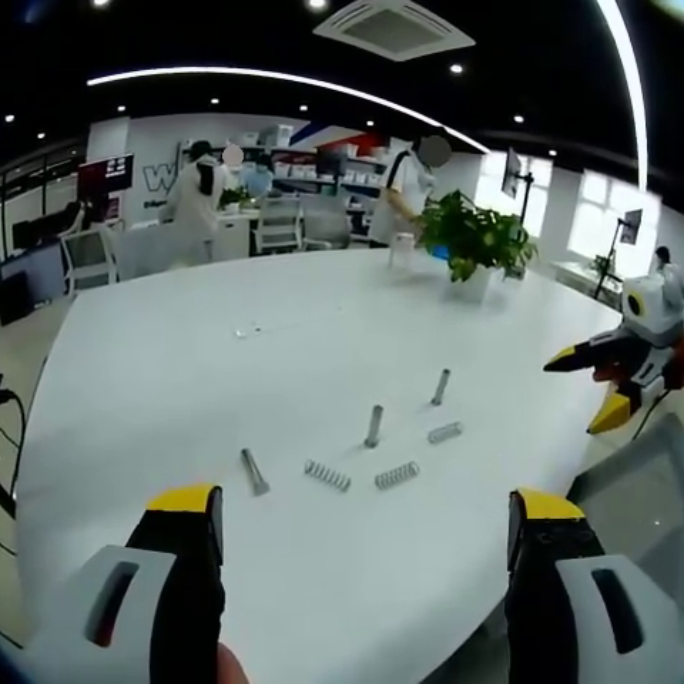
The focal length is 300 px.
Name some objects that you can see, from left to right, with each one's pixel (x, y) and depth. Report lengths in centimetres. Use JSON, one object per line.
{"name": "green potted plant", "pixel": [230, 201], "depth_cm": 295.7}
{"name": "metal bolt", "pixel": [260, 486], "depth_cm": 28.1}
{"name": "gray chair", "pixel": [280, 227], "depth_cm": 282.2}
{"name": "gray chair", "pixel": [327, 224], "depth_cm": 227.2}
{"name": "black computer monitor", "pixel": [329, 161], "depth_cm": 359.1}
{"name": "metal spring", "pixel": [335, 479], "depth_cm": 30.6}
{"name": "metal bolt", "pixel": [371, 441], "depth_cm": 35.2}
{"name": "metal spring", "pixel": [389, 479], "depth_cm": 31.3}
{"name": "green potted plant", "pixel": [476, 241], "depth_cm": 78.3}
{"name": "black computer monitor", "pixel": [513, 166], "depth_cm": 171.0}
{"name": "green potted plant", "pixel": [602, 265], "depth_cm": 296.1}

